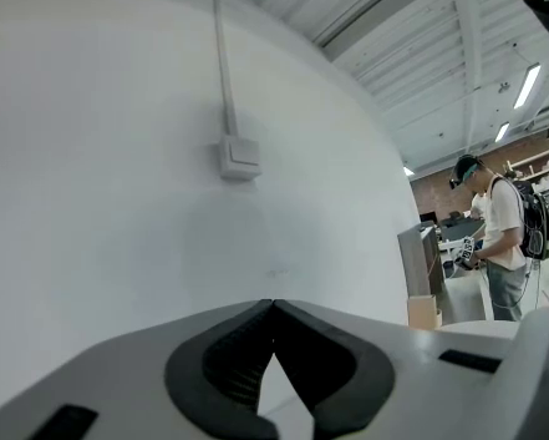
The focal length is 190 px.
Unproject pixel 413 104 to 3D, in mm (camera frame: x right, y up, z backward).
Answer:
(1652, 1340, -1684)

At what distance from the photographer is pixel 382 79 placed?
4.589 ft

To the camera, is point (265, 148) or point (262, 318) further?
point (265, 148)

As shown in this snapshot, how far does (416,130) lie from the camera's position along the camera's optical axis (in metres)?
2.164

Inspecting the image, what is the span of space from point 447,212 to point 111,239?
4.922 meters

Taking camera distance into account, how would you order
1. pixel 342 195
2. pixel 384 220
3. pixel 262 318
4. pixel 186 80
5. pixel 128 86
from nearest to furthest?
pixel 262 318, pixel 128 86, pixel 186 80, pixel 342 195, pixel 384 220

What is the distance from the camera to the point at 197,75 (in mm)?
384

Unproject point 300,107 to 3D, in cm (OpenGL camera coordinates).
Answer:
(10.2, 43.1, -65.0)

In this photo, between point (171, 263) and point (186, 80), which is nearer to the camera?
point (171, 263)

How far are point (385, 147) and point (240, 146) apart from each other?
57.78 inches

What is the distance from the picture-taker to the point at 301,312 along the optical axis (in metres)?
0.093

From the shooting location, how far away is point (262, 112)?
50.0cm

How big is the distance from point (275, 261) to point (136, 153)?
0.348 m

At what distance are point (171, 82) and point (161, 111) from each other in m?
0.096

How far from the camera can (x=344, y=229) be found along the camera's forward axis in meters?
0.626

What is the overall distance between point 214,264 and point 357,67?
1903 millimetres

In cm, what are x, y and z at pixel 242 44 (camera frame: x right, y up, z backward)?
(-12.1, 65.6, -53.4)

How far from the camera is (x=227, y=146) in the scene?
0.353m

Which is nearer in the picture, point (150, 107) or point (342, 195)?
point (150, 107)

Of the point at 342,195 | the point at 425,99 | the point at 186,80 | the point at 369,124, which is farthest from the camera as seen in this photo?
the point at 425,99

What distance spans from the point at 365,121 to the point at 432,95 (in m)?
1.406

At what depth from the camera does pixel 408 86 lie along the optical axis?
4.767 feet

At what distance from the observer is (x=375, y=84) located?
1.459 m
